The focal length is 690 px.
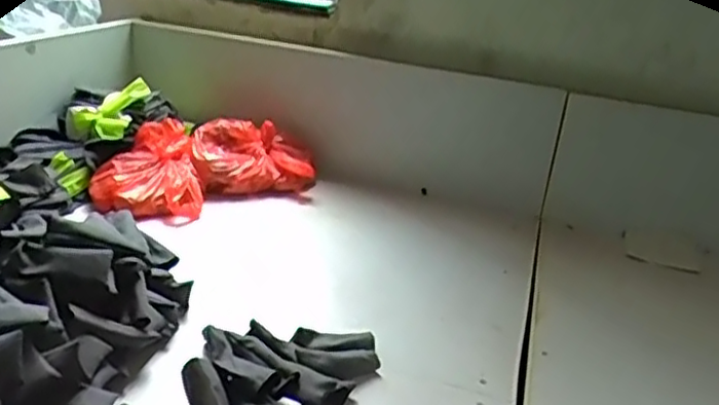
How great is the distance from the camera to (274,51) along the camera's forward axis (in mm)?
1327

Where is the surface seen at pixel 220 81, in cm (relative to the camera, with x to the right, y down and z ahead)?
(-29.6, -25.7, 146.9)

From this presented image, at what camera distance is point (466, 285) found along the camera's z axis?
1.00m

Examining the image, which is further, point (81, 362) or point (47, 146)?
point (47, 146)

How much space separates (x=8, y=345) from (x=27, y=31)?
842 millimetres

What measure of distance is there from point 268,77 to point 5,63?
0.48m

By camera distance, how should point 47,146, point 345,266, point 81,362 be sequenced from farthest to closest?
1. point 47,146
2. point 345,266
3. point 81,362

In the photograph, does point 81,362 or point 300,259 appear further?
point 300,259

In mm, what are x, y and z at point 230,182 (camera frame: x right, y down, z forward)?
(-223, -35, 1194)

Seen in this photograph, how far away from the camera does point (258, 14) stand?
52.24 inches

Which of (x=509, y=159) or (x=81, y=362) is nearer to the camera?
(x=81, y=362)

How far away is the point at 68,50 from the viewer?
1.22 metres

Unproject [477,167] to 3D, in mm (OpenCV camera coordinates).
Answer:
(218, -66, 1279)

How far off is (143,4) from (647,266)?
1.09m

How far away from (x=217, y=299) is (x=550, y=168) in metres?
0.61

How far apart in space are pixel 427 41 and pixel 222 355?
737 mm

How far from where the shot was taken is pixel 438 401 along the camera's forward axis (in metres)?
0.77

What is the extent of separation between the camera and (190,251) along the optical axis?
1.07 meters

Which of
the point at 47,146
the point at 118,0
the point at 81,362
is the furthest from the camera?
the point at 118,0

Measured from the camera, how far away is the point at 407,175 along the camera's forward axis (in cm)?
136.2

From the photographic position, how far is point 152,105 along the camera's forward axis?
1209 millimetres

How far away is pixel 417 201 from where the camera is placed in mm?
1260

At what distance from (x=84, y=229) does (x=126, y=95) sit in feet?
1.60
